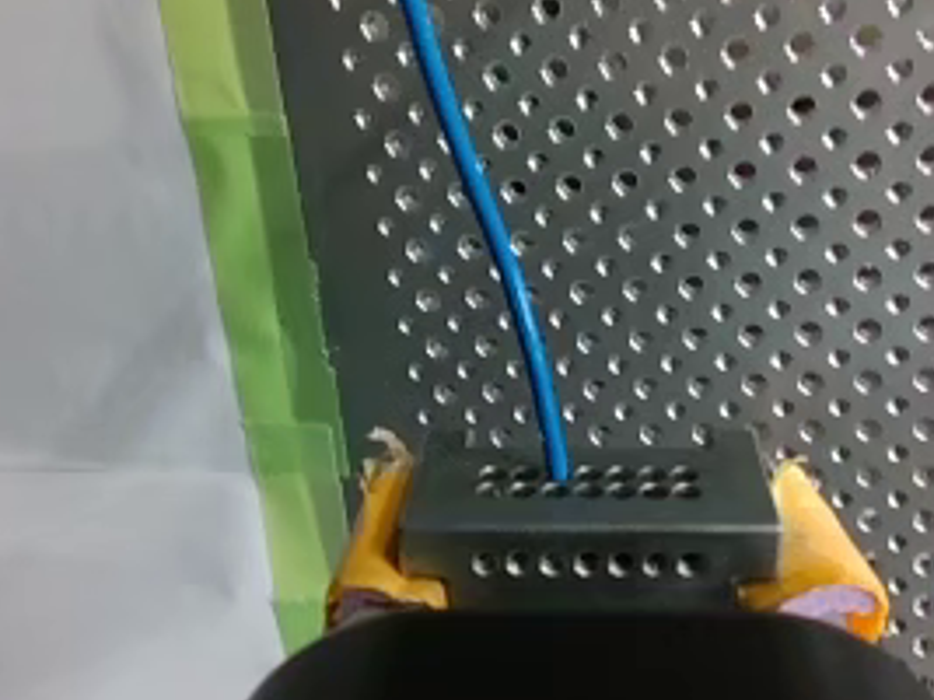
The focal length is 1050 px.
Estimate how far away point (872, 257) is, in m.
0.360
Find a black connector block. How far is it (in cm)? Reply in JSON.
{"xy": [592, 526], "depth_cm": 11.3}
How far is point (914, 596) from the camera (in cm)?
41.6
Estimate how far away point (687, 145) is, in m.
0.355
